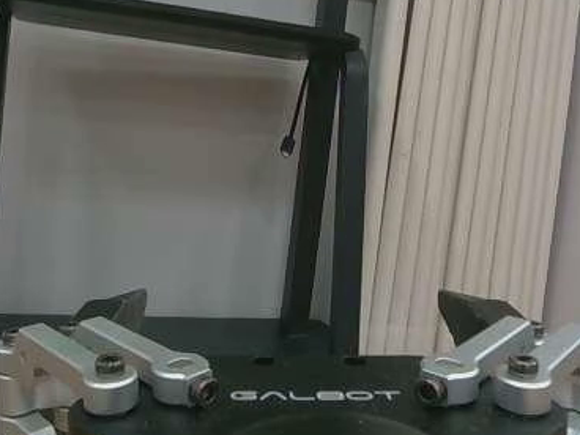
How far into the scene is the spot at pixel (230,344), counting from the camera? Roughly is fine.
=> Roughly 102 cm.
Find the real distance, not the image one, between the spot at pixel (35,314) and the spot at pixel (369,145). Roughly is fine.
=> roughly 62 cm
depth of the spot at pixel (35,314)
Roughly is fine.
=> Approximately 101 cm.
